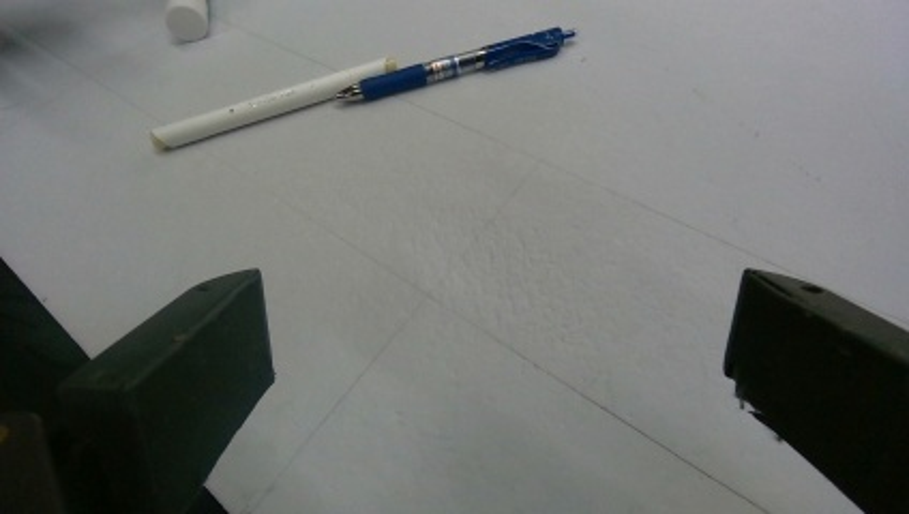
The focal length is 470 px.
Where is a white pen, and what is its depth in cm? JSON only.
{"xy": [266, 101], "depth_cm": 27.4}
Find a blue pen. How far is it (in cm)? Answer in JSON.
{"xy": [462, 65], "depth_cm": 27.2}
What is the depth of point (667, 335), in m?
0.181
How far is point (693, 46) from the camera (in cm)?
26.9
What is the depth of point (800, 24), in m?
0.269
